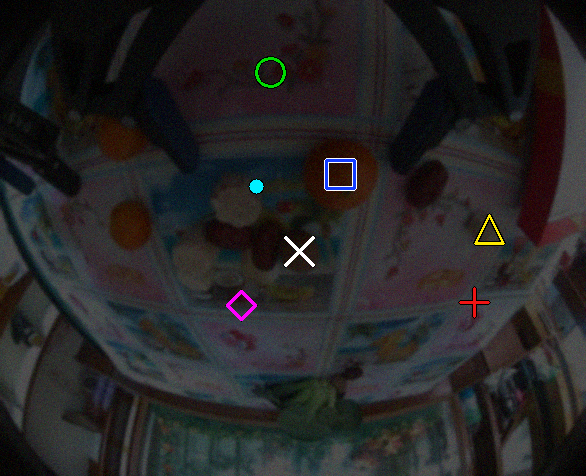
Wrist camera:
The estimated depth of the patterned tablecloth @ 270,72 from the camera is 8.2 cm.
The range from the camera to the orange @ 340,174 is 8.4 cm.
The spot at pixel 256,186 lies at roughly 11.3 cm from the camera.
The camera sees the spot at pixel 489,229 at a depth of 10.8 cm.
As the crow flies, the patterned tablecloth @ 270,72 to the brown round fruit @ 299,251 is 9.1 cm.
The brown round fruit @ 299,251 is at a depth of 12.1 cm.
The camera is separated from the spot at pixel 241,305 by 17.3 cm.
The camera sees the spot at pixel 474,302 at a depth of 18.1 cm.
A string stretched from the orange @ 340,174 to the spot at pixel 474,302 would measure 22.6 cm.
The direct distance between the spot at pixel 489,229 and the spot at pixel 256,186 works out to 14.9 cm.
